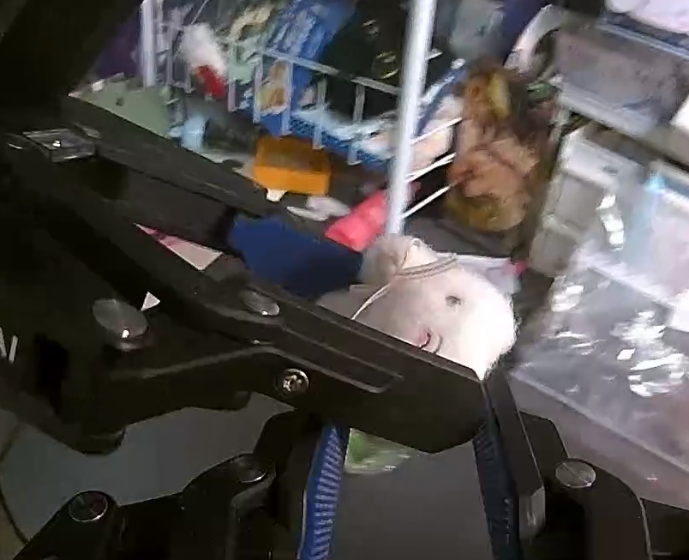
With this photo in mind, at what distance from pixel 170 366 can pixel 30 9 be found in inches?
3.10

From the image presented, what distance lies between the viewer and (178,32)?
51.7 centimetres

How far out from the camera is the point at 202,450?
28.9cm

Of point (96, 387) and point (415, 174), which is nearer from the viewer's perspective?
point (96, 387)

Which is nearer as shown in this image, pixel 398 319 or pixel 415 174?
pixel 398 319

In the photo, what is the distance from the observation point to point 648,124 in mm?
313

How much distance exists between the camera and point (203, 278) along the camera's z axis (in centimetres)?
8.3

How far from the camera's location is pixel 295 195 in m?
0.497

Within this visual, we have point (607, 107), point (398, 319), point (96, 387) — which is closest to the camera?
point (96, 387)

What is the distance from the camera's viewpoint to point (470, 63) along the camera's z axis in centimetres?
38.7

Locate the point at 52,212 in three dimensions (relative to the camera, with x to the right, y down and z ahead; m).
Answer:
(-0.051, -0.011, 0.081)

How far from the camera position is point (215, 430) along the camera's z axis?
0.988 ft

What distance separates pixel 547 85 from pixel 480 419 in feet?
1.073

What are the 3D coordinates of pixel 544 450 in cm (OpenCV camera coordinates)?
(3.5, 3.1, 8.6)

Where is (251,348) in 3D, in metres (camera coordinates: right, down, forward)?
(-0.015, 0.011, 0.081)

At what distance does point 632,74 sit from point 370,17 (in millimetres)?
195

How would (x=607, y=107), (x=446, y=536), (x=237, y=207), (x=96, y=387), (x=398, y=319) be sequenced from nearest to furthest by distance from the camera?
(x=96, y=387)
(x=398, y=319)
(x=237, y=207)
(x=446, y=536)
(x=607, y=107)

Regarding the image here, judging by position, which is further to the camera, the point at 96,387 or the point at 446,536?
the point at 446,536

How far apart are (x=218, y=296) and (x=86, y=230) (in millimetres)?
25

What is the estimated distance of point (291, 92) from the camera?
1.376 ft

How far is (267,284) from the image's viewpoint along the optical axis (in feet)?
0.300

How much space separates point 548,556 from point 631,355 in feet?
0.886

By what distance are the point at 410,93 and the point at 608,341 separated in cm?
20.4
